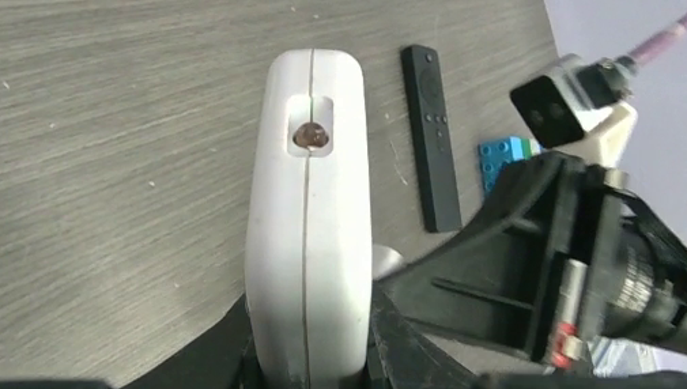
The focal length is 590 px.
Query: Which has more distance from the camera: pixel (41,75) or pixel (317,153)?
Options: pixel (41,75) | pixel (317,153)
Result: pixel (41,75)
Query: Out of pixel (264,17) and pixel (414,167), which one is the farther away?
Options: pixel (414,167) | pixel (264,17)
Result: pixel (414,167)
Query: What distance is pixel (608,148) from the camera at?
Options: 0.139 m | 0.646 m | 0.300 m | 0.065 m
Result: 0.300 m
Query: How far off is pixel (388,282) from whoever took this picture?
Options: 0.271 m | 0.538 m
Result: 0.271 m
